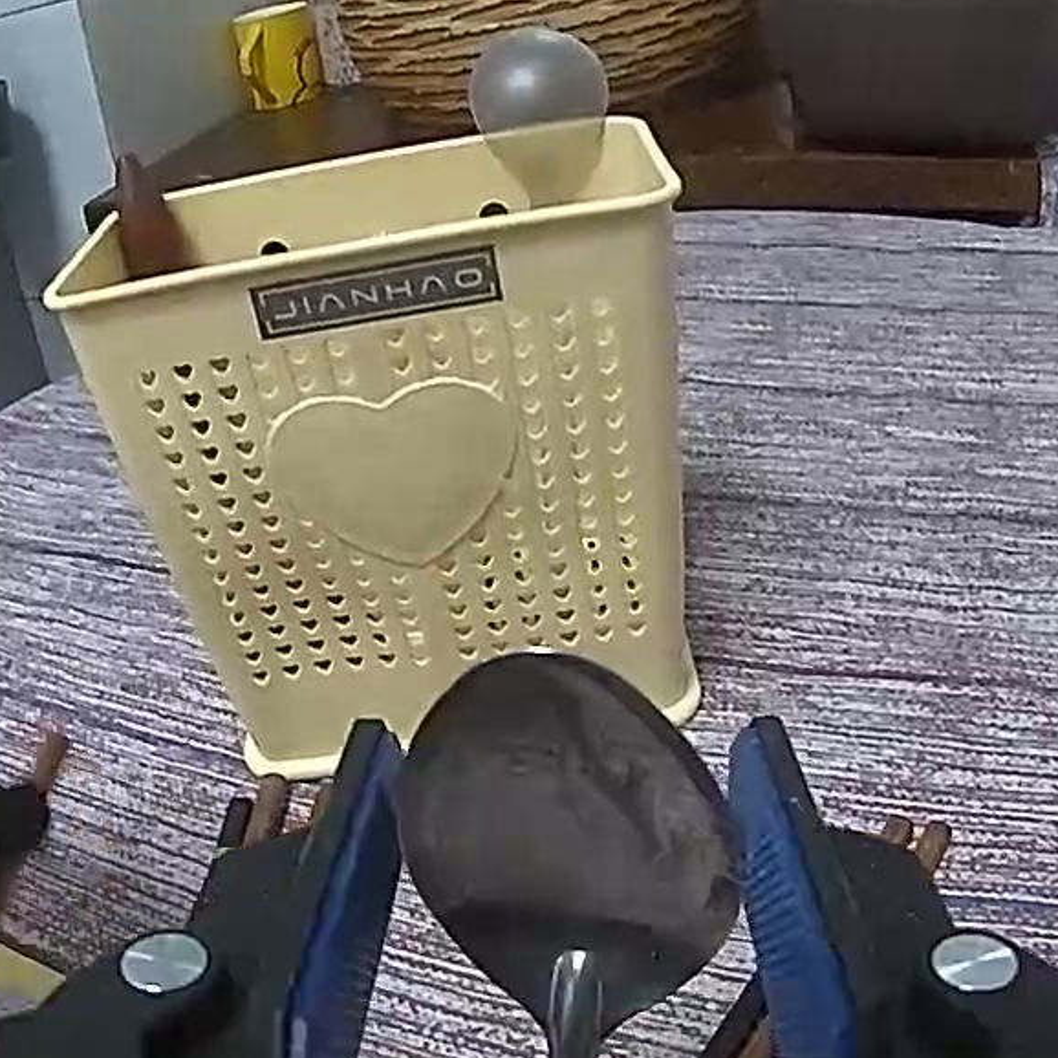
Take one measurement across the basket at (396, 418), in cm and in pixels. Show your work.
Real size ~ 13.0 cm
Edges: (135, 493), (677, 415)
Apparent size = sqrt((677 - 135)**2 + (493 - 415)**2) = 548 px
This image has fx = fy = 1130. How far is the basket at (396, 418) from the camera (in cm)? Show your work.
Depth = focal length * real size / apparent size = 1130 * 13.0 / 548 = 26.8 cm
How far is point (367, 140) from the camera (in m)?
0.94
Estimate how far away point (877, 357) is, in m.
0.47
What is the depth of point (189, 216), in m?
0.28
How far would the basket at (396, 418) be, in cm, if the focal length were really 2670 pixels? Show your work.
Depth = focal length * real size / apparent size = 2670 * 13.0 / 548 = 63.3 cm
